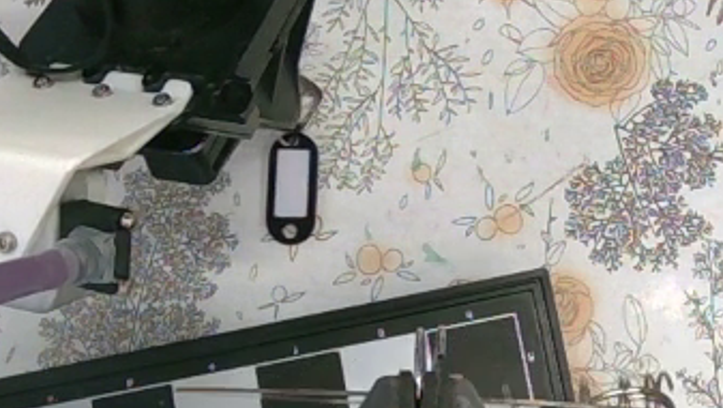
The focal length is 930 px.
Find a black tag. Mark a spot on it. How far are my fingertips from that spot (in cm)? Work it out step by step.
Where the fingertips would meet: pixel (430, 399), depth ≈ 14.9 cm
Black tag: pixel (290, 155), depth ≈ 40.1 cm
Forward = object depth - fingertip depth = 40.1 - 14.9 = 25.2 cm
Right of the fingertips ≈ -6.4 cm
Down from the fingertips ≈ -7.4 cm
Total distance = √(forward² + right² + down²) = √(25.2² + (-6.4)² + (-7.4)²) = 27.0 cm
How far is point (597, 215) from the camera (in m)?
0.383
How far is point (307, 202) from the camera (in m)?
0.397
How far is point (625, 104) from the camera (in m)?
0.387
